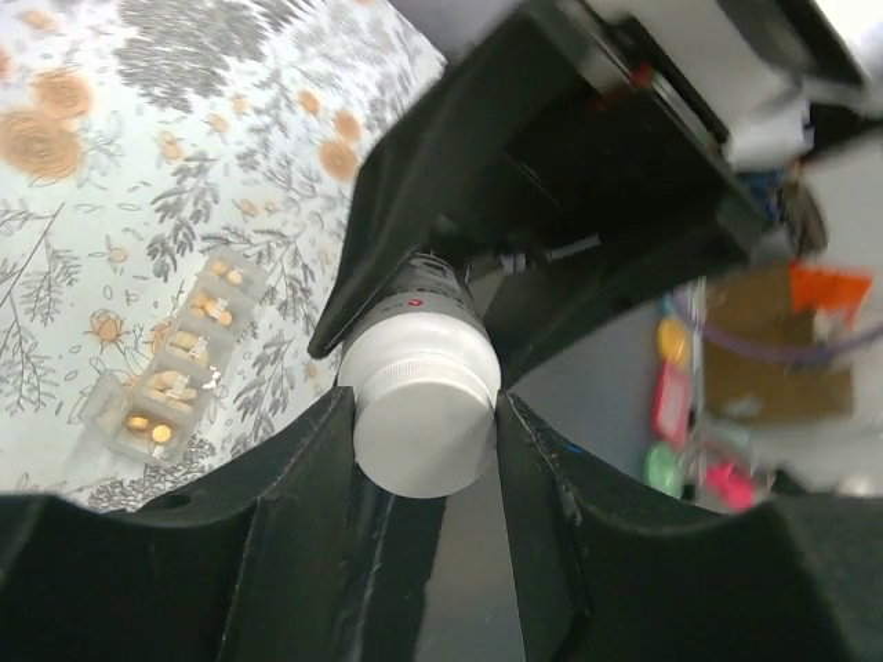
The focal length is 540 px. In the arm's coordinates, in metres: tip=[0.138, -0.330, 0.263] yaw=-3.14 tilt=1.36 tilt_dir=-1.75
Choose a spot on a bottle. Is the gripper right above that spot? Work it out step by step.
Bottle: pixel (421, 366)
Going straight down, the gripper lands at: (425, 401)
Gap right in the picture: about -0.009 m
Gap up in the picture: about 0.006 m
Picture right, in the arm's axes = (cos(yaw), sin(yaw)) = (cos(-3.14), sin(-3.14)) = (-1.000, -0.002)
Picture up, in the arm's axes = (-sin(yaw), cos(yaw)) = (0.002, -1.000)
Move = gap right * picture right + gap up * picture up = -0.009 * (-1.000, -0.002) + 0.006 * (0.002, -1.000) = (0.009, -0.006) m
Goal = tip + move = (0.138, -0.330) + (0.009, -0.006) = (0.147, -0.336) m
Length of the move = sqrt(0.009^2 + (-0.006)^2) = 0.011 m
Lined up (within 0.02 m)? 0.011 < 0.02, so yes
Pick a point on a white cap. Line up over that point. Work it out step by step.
White cap: pixel (424, 435)
Going straight down, the gripper lands at: (425, 401)
Gap right in the picture: about -0.003 m
Gap up in the picture: about -0.010 m
Picture right, in the arm's axes = (cos(yaw), sin(yaw)) = (cos(-3.14), sin(-3.14)) = (-1.000, -0.002)
Picture up, in the arm's axes = (-sin(yaw), cos(yaw)) = (0.002, -1.000)
Move = gap right * picture right + gap up * picture up = -0.003 * (-1.000, -0.002) + (-0.010) * (0.002, -1.000) = (0.003, 0.010) m
Goal = tip + move = (0.138, -0.330) + (0.003, 0.010) = (0.141, -0.320) m
Length of the move = sqrt(0.003^2 + 0.010^2) = 0.010 m
Lined up before moving (within 0.02 m)? 0.010 < 0.02, so yes
